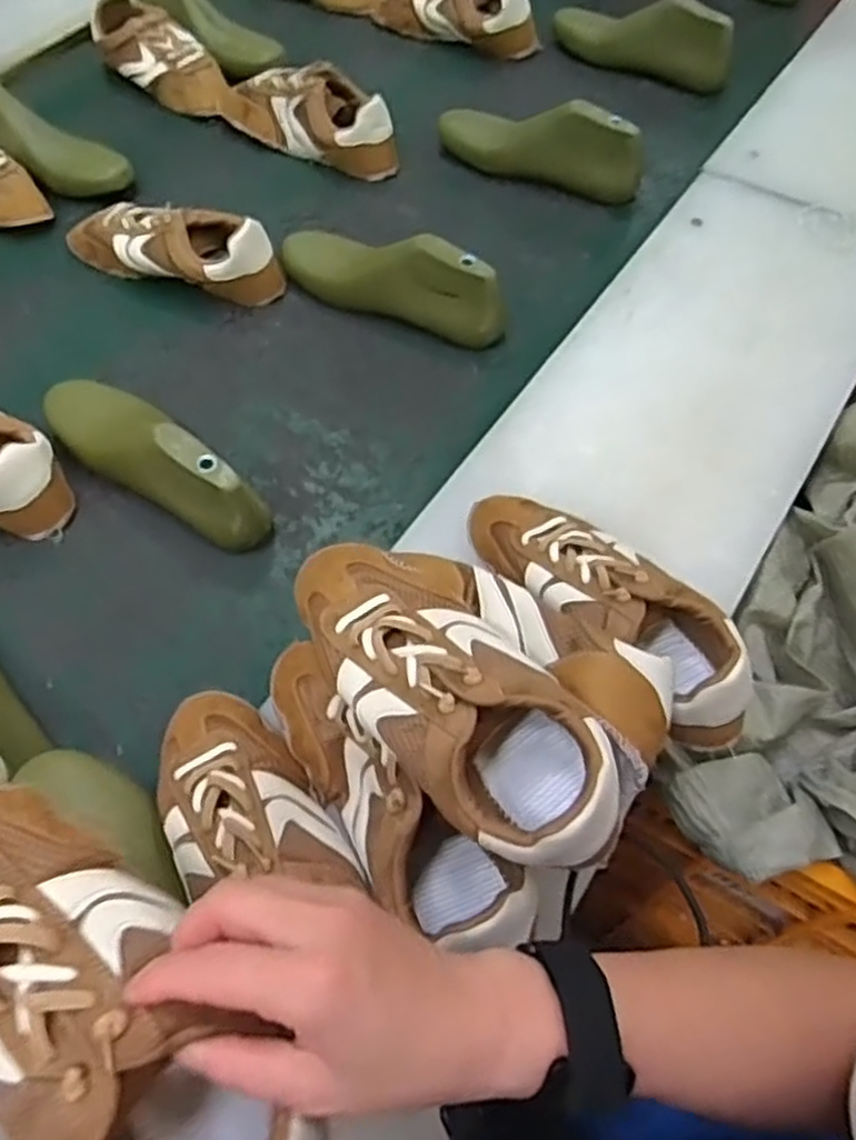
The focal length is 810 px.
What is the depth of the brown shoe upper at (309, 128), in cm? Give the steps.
Opposite edges: (223, 100), (398, 161)
True span ≈ 22.3 cm
Span in the image = sqrt((398 - 223)^2 + (161 - 100)^2) = 185 px
Depth = focal length * true span / span in the image = 810 * 22.3 / 185 = 97.6 cm
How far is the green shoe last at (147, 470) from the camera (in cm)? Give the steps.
Opposite edges: (45, 393), (272, 530)
True span ≈ 22.4 cm
Span in the image = sqrt((272 - 45)^2 + (530 - 393)^2) = 265 px
Depth = focal length * true span / span in the image = 810 * 22.4 / 265 = 68.5 cm
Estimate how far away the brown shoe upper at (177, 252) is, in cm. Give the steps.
Opposite edges: (66, 234), (286, 284)
True span ≈ 23.4 cm
Span in the image = sqrt((286 - 66)^2 + (284 - 234)^2) = 226 px
Depth = focal length * true span / span in the image = 810 * 23.4 / 226 = 83.9 cm
